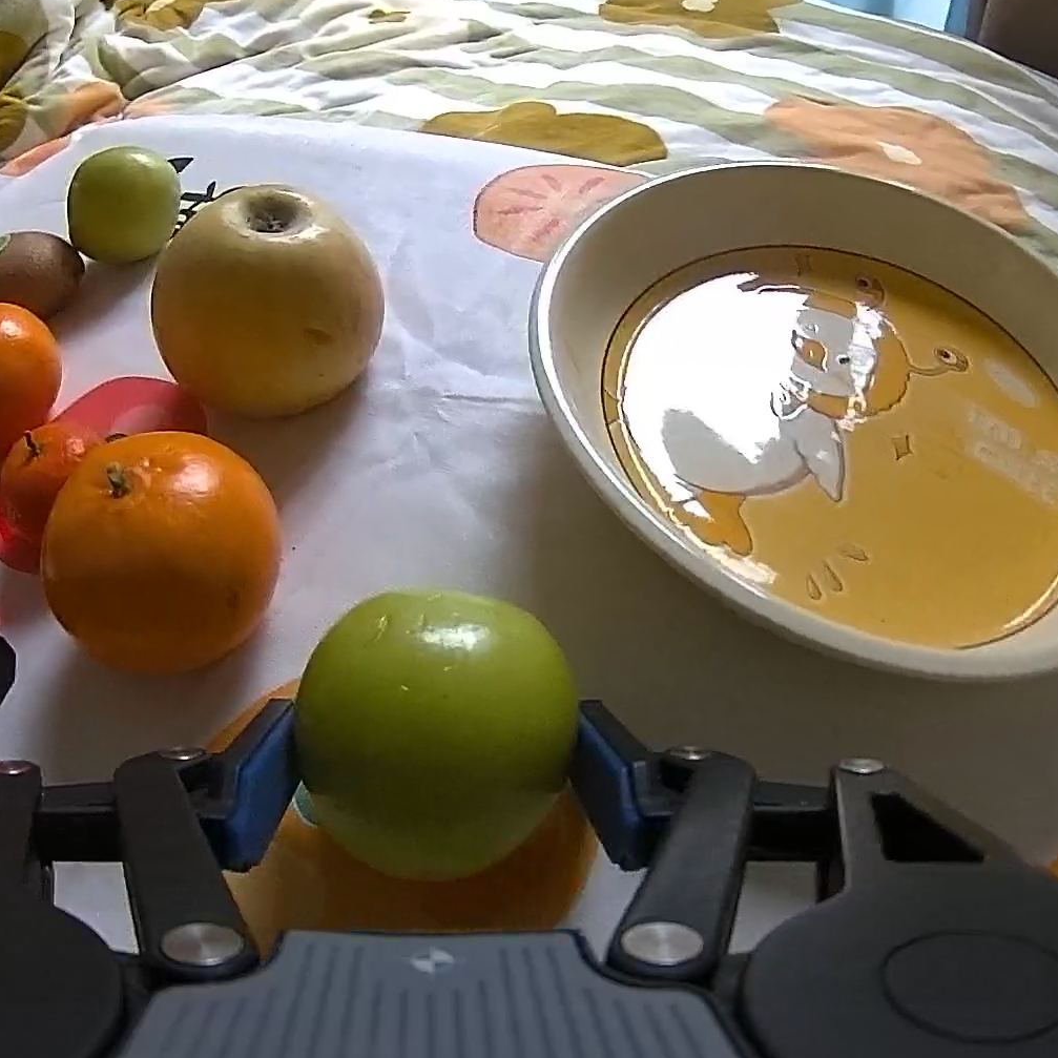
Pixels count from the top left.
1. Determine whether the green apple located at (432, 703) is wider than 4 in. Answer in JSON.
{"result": false}
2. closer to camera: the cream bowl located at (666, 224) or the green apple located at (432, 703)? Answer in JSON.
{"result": "green apple"}
